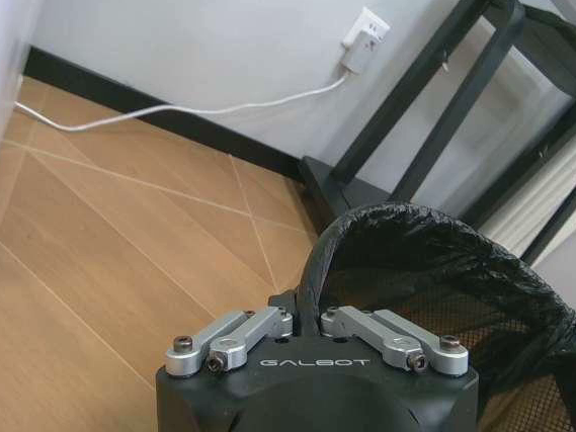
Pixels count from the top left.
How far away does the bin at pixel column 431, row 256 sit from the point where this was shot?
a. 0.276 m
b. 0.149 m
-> a
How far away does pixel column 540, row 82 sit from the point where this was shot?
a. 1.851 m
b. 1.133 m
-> b
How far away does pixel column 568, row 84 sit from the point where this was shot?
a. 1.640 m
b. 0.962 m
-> b
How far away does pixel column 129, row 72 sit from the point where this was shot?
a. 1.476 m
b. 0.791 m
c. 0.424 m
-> b
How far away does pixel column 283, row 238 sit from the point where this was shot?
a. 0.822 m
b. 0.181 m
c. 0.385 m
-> a
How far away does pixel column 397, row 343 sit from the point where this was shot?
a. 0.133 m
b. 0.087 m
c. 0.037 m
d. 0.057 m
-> a
